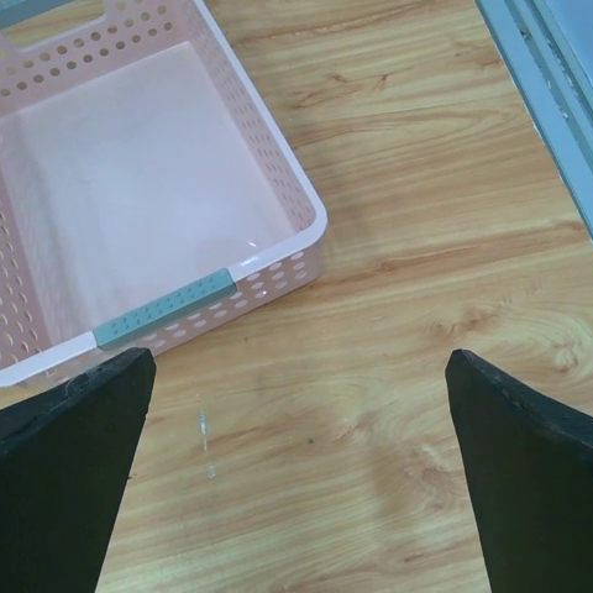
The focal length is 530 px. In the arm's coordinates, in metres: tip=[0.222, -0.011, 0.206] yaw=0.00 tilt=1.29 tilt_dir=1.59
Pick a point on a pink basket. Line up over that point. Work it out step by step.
Pink basket: pixel (130, 206)
Where the gripper would land: (335, 455)
Error right in the image: about -0.156 m
Error up in the image: about 0.186 m
Image right, in the arm's axes = (cos(yaw), sin(yaw)) = (cos(0.00), sin(0.00)) = (1.000, 0.000)
Image up, in the arm's axes = (-sin(yaw), cos(yaw)) = (0.000, 1.000)
Move = error right * image right + error up * image up = -0.156 * (1.000, 0.000) + 0.186 * (0.000, 1.000) = (-0.156, 0.186) m
Goal = tip + move = (0.222, -0.011) + (-0.156, 0.186) = (0.066, 0.175) m
Length of the move = sqrt((-0.156)^2 + 0.186^2) = 0.243 m
Lined up to begin with (within 0.02 m)? 0.243 >= 0.02, so no
